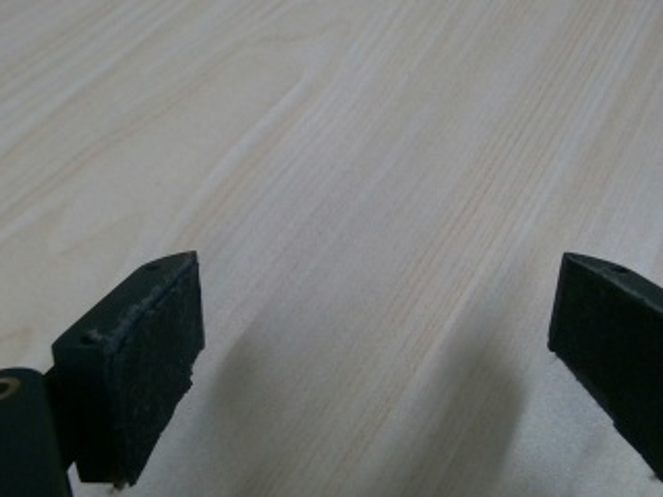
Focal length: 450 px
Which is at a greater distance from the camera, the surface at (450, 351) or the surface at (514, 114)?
I think the surface at (514, 114).
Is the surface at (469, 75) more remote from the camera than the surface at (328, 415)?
yes
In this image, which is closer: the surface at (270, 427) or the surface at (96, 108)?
The surface at (270, 427) is nearer the lens.
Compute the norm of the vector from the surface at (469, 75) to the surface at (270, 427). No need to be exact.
I get 131 mm.
